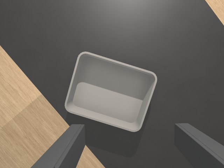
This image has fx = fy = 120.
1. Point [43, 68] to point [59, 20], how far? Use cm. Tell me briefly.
About 16.6cm apart.
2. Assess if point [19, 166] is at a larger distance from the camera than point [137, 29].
yes
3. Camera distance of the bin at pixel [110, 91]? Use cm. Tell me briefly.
Estimated at 39.6cm.
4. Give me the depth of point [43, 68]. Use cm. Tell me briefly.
39.8cm.
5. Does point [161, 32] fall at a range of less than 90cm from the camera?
yes
